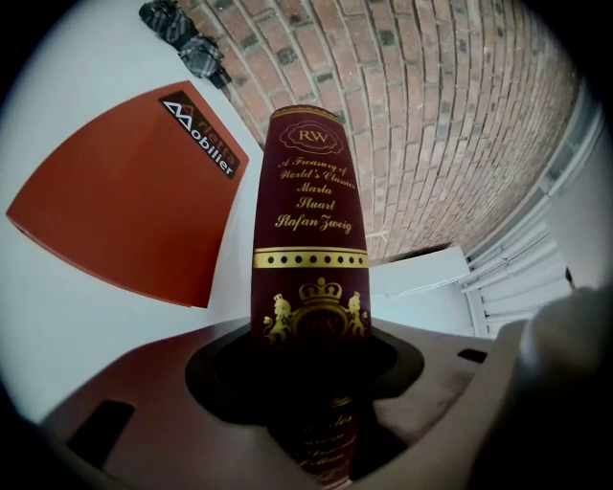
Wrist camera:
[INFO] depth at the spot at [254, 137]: 34.1 cm
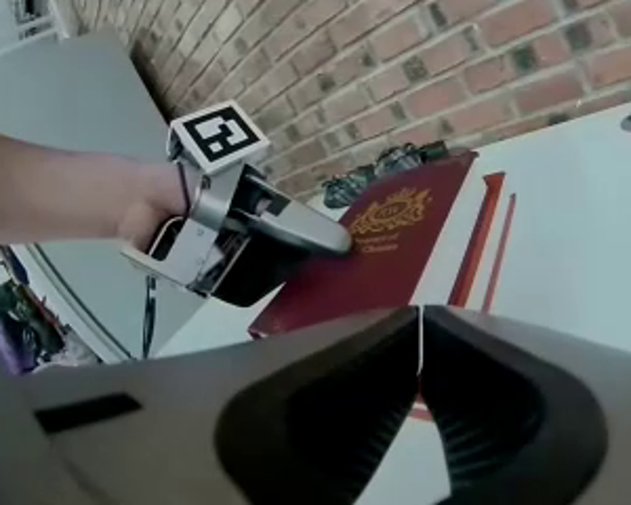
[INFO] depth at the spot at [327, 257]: 28.8 cm
